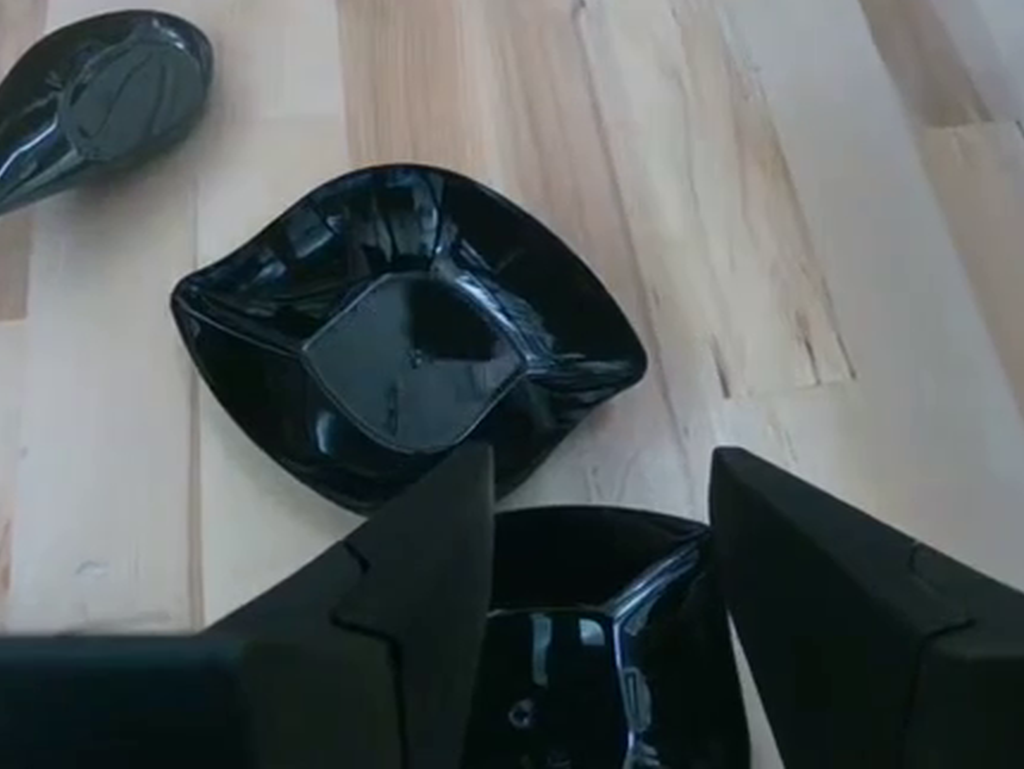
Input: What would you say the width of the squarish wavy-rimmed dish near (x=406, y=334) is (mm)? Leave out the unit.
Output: 84
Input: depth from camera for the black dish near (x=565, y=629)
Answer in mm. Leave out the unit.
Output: 157
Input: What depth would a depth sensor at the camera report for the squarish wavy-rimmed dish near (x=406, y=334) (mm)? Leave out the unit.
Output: 184
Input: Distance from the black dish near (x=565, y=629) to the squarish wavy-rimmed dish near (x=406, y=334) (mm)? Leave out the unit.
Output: 75
